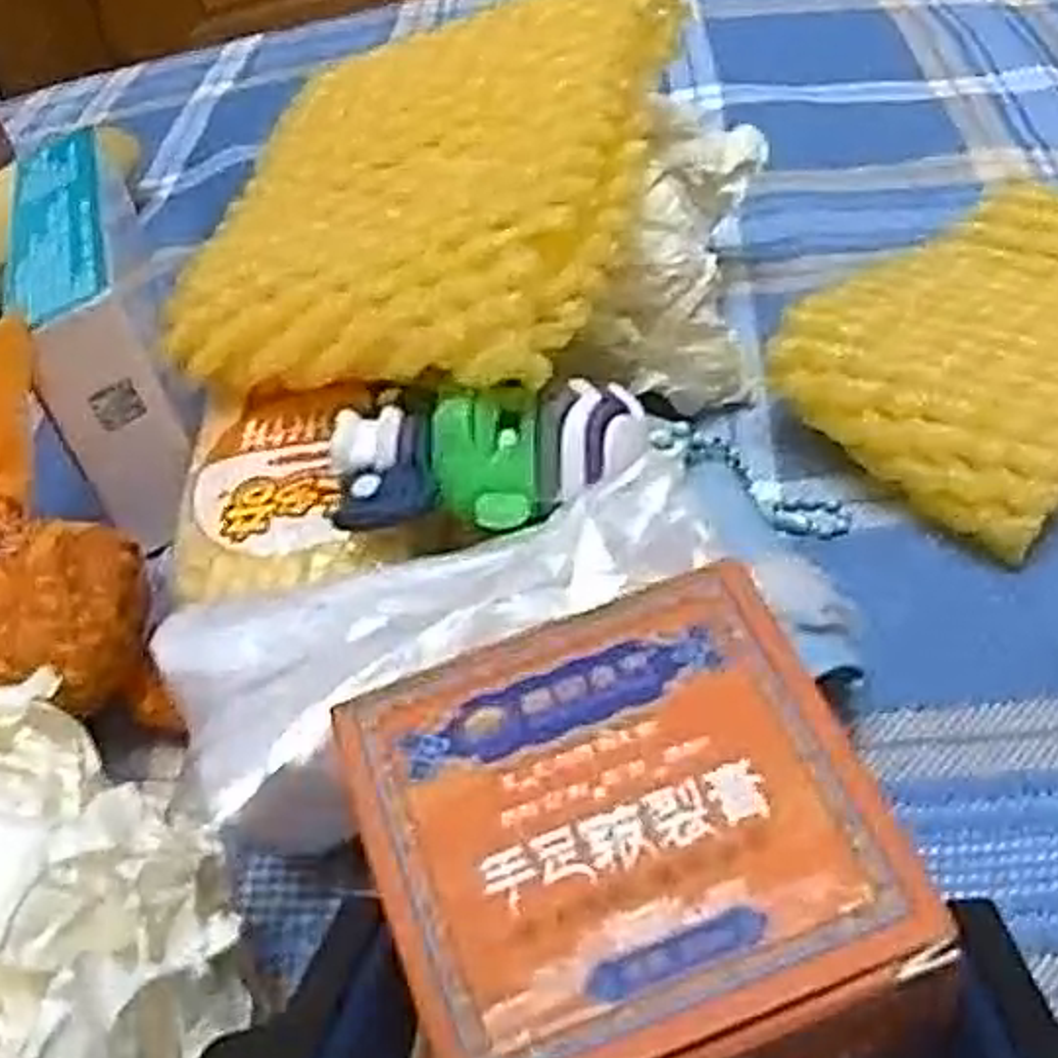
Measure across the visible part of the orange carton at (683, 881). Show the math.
Real size ~ 4.4 cm
Endpoints: (410, 983), (886, 807)
Apparent size = sqrt((886 - 410)**2 + (983 - 807)**2) = 507 px
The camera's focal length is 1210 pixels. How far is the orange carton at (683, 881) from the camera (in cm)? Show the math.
Depth = focal length * real size / apparent size = 1210 * 4.4 / 507 = 10.5 cm
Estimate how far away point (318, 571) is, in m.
0.164
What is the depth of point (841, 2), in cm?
32.9
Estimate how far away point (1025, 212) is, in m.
0.209
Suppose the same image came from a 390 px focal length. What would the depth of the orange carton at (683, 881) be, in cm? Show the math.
Depth = focal length * real size / apparent size = 390 * 4.4 / 507 = 3.4 cm
